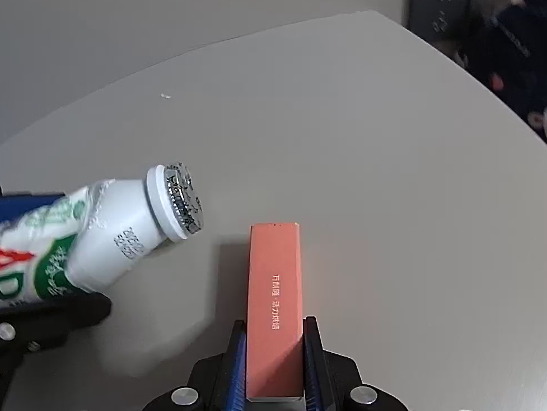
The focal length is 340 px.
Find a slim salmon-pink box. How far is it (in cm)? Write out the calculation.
Position in the image: (276, 283)
Opposite edges: (247, 311), (301, 311)
Size in pixels = 301 - 247 = 54 px
Physical size ≈ 1.8 cm
Depth = focal length × physical size / size in pixels = 340 × 1.8 / 54 = 11.3 cm
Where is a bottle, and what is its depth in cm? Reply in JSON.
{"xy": [77, 243], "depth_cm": 12.1}
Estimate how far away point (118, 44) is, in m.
0.23
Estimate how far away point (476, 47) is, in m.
0.29
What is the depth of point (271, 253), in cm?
12.5
